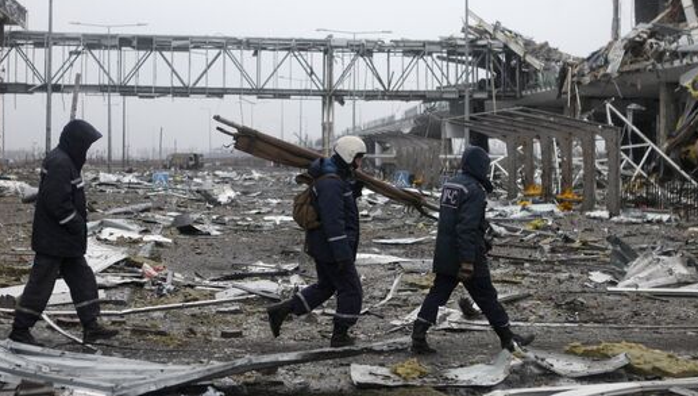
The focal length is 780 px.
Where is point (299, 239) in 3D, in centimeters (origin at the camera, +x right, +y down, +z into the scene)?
(-97, 81, 1511)

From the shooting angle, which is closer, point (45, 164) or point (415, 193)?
point (45, 164)

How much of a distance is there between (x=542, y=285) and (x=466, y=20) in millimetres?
26466

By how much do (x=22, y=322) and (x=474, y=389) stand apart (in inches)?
131

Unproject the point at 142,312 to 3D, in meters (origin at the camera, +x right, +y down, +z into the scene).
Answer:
(-2.04, 1.14, 7.64)

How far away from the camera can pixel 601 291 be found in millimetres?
9342

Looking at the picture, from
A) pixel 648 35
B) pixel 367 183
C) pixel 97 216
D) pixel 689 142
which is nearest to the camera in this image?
pixel 367 183

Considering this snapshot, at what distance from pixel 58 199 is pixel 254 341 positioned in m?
2.05

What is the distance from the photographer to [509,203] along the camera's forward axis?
954 inches

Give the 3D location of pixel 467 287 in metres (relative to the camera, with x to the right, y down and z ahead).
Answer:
(0.91, 0.69, 6.01)

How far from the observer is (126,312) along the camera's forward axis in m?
7.40

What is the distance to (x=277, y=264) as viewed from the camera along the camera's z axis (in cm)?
1176

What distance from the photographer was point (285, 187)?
38.5 meters

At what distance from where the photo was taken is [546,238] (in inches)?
580

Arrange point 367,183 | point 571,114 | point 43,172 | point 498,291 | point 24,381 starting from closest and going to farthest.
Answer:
1. point 24,381
2. point 43,172
3. point 367,183
4. point 498,291
5. point 571,114

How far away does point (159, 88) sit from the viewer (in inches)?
2014

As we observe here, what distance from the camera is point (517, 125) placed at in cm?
2374

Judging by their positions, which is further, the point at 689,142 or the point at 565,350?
the point at 689,142

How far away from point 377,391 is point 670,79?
25356 millimetres

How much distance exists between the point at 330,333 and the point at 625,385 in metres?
2.89

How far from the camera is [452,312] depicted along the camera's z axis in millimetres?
7832

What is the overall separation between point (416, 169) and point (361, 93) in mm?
16698

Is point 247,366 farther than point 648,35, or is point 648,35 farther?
point 648,35
